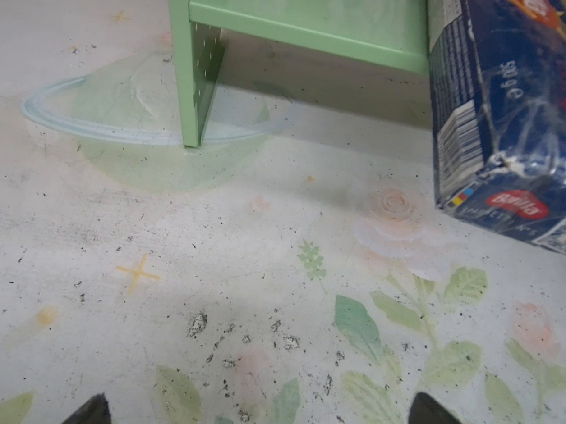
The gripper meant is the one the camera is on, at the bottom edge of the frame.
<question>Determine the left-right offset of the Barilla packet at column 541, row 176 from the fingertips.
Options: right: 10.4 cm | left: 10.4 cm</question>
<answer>right: 10.4 cm</answer>
